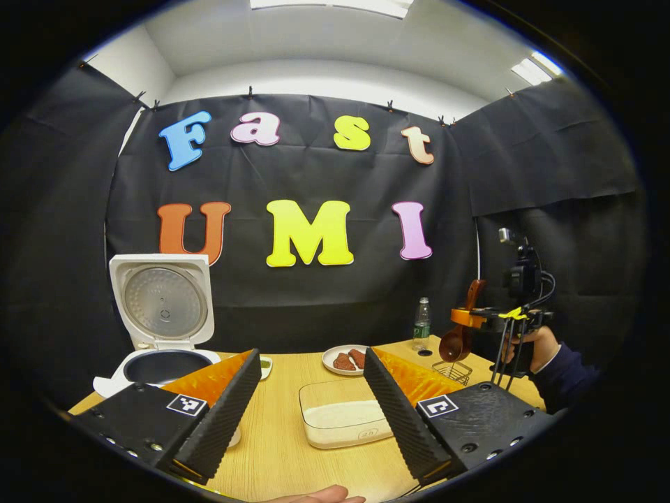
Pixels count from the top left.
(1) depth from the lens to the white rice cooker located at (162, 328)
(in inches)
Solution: 13 inches
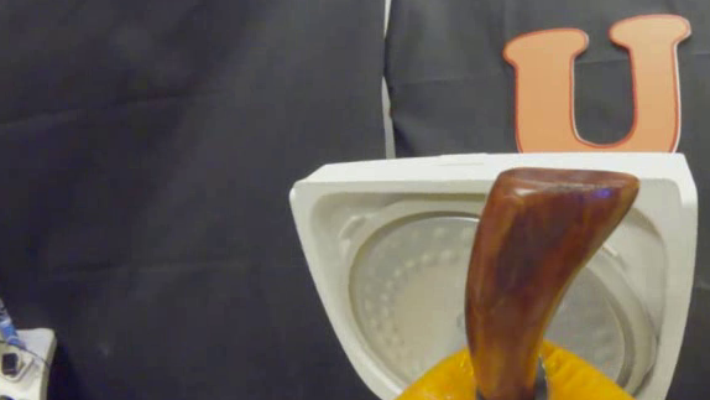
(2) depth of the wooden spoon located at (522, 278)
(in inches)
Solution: 3 inches
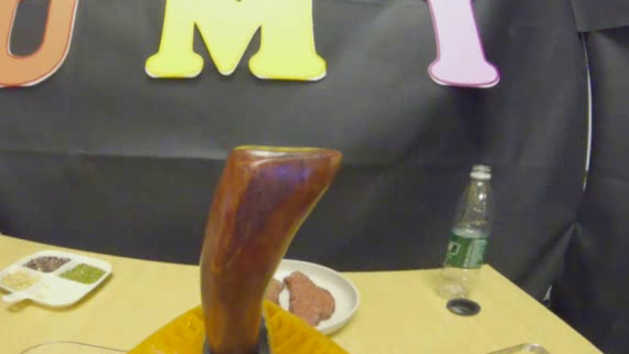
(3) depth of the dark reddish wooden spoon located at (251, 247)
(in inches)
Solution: 3 inches
